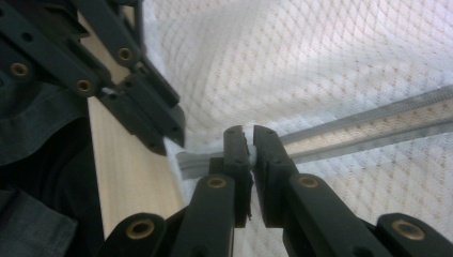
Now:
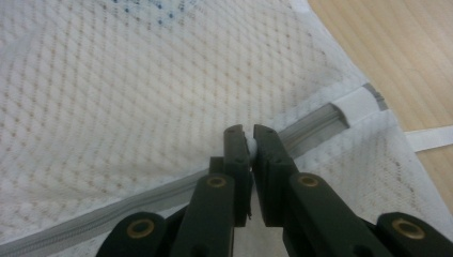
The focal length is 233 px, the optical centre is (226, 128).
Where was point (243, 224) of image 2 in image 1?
on the gripper
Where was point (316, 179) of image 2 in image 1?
on the gripper
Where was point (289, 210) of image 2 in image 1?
on the gripper
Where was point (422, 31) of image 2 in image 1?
out of view
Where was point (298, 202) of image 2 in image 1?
on the gripper
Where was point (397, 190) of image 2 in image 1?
out of view
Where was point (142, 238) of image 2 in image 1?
on the gripper
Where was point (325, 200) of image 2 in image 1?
on the gripper
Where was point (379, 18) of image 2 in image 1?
out of view
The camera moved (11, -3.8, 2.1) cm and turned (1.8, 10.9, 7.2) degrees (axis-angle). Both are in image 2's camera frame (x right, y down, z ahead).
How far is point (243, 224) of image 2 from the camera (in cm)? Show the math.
Match in image 1: it moves with the camera, so can't triangulate
Estimated depth ~ 7.5 cm
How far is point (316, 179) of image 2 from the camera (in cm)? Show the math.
Match in image 1: it moves with the camera, so can't triangulate
Estimated depth ~ 6.9 cm
